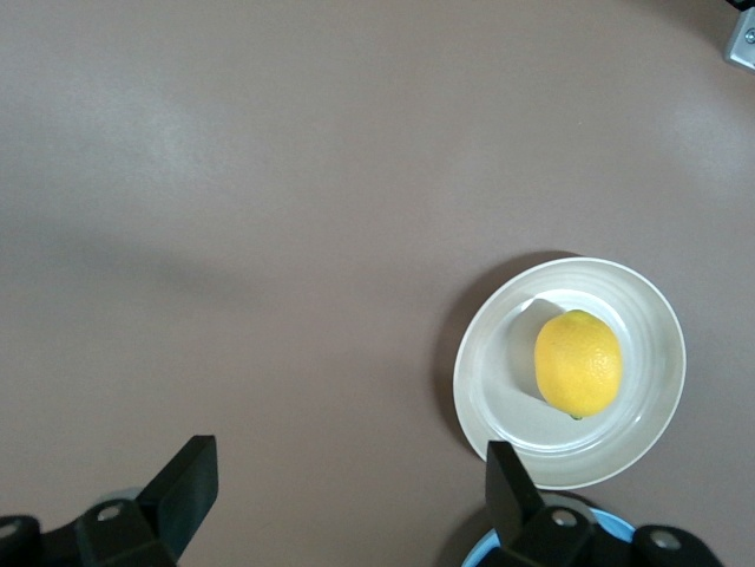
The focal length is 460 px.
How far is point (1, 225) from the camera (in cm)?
33.7
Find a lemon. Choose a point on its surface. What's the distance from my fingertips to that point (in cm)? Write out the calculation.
Where the fingertips would meet: at (352, 461), depth ≈ 16.4 cm
Lemon: at (577, 363), depth ≈ 33.0 cm
Forward = object depth − fingertip depth = 33.0 − 16.4 = 16.6 cm
Right of the fingertips ≈ 15.3 cm
Down from the fingertips ≈ -0.8 cm
Distance = √(forward² + right² + down²) = √(16.6² + 15.3² + (-0.8)²) = 22.6 cm
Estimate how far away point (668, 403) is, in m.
0.388
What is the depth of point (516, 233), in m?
0.373
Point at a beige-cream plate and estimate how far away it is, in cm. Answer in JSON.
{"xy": [643, 320], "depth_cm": 38.0}
